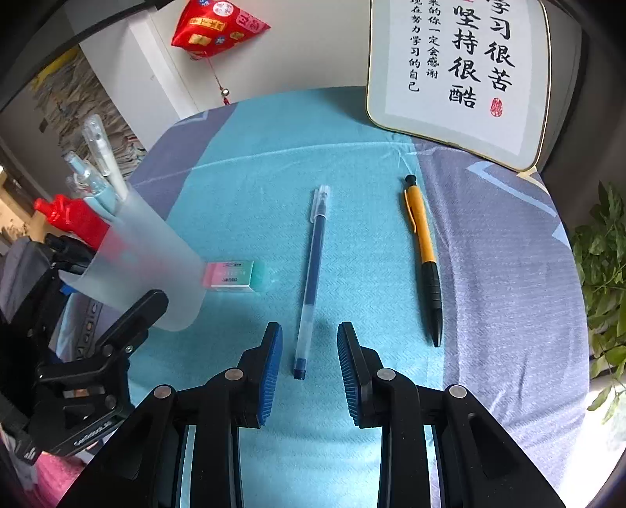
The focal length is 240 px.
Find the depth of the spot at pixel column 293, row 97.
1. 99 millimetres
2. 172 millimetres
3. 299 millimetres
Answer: 3.
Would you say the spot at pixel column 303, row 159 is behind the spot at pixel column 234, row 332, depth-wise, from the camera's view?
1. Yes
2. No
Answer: 1.
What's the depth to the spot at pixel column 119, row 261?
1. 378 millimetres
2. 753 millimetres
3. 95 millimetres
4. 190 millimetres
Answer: 3.
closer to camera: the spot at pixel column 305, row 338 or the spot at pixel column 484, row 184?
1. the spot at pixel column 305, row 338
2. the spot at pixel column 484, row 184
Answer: 1.
